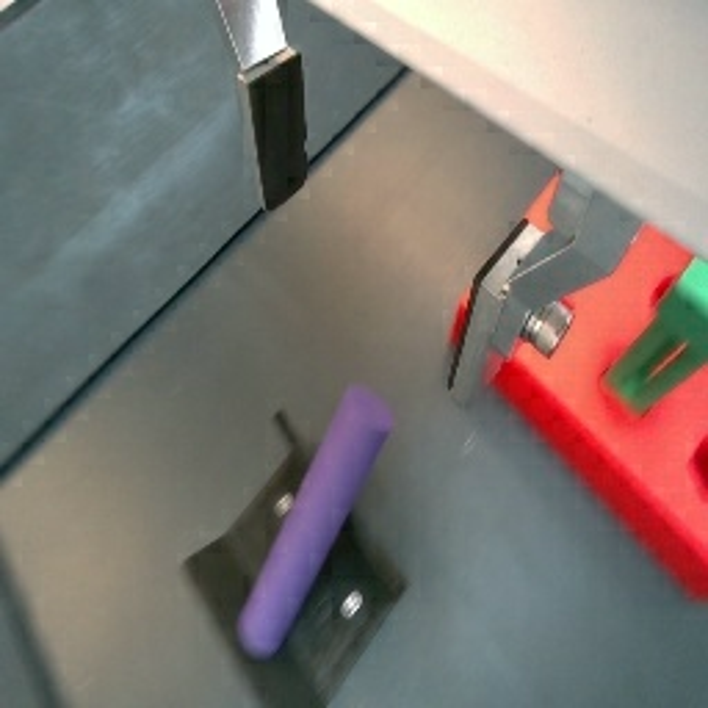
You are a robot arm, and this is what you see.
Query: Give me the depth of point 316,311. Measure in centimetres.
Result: 40.4 centimetres.
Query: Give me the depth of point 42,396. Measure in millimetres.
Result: 376 millimetres.
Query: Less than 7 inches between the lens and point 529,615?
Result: No.
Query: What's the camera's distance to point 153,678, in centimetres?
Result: 31.6 centimetres.
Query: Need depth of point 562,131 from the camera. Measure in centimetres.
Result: 7.2 centimetres.
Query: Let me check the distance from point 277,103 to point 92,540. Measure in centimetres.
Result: 33.4 centimetres.
